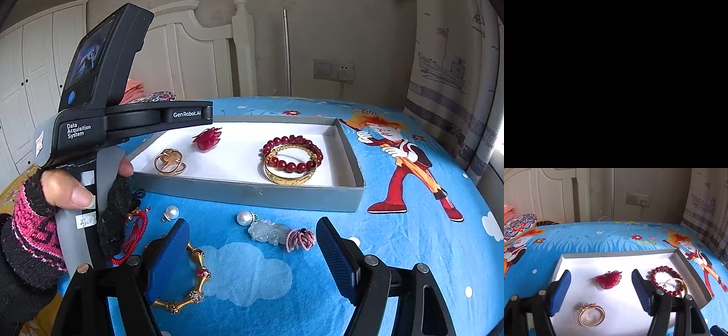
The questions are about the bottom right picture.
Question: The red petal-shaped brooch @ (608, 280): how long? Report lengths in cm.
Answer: 4.2

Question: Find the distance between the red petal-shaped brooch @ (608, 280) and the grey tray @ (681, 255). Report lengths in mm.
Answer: 197

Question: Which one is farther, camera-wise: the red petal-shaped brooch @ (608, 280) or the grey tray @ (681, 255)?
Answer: grey tray

